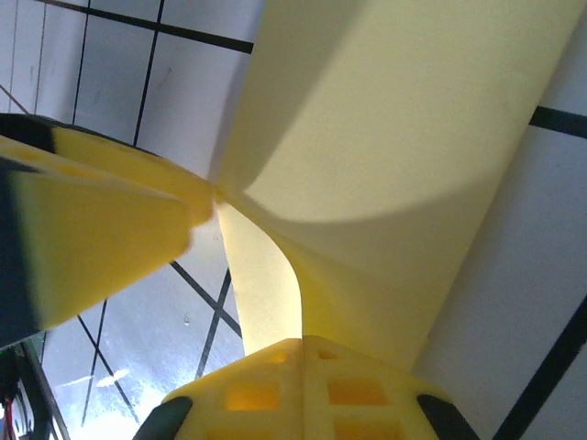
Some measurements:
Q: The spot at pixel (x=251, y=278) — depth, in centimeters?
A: Approximately 13.4 centimeters
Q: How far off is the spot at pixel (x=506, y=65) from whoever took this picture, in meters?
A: Approximately 0.079 meters
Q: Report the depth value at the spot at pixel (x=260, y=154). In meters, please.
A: Approximately 0.131 meters
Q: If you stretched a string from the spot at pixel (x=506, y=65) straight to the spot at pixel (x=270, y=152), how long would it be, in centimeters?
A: Approximately 7.4 centimeters
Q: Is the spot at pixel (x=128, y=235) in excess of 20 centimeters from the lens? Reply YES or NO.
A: NO
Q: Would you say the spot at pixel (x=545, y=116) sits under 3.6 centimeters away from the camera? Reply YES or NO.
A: NO
